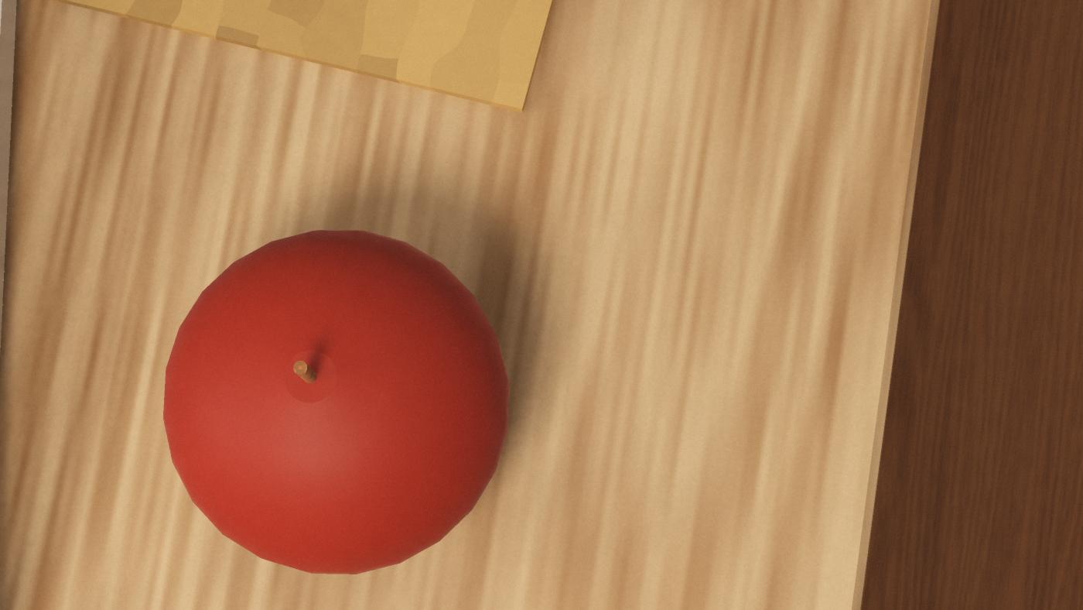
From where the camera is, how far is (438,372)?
14.51 inches

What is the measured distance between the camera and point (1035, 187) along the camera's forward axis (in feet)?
4.537

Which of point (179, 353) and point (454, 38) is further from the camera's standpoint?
point (454, 38)

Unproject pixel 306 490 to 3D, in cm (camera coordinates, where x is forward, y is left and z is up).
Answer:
(36.4, 4.3, -3.4)

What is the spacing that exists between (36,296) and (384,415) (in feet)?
0.359

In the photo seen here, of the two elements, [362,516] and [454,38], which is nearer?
[362,516]

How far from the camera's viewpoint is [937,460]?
1.351m

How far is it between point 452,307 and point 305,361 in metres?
0.031

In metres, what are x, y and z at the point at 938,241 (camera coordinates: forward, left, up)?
(1.380, -0.274, 0.044)

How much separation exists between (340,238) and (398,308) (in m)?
0.022

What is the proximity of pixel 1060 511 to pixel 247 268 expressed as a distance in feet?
3.452

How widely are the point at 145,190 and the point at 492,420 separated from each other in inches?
4.19

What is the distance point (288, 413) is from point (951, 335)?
1.056 meters

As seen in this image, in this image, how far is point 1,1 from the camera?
1.422 ft

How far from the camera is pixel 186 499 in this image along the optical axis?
0.423 meters

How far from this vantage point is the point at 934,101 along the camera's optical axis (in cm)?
139.9

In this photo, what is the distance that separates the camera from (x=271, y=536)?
373mm

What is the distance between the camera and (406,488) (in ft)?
1.207

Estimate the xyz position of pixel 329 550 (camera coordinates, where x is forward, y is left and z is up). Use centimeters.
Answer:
(37.3, 3.9, -4.6)

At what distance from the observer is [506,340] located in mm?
425

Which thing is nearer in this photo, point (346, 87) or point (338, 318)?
point (338, 318)
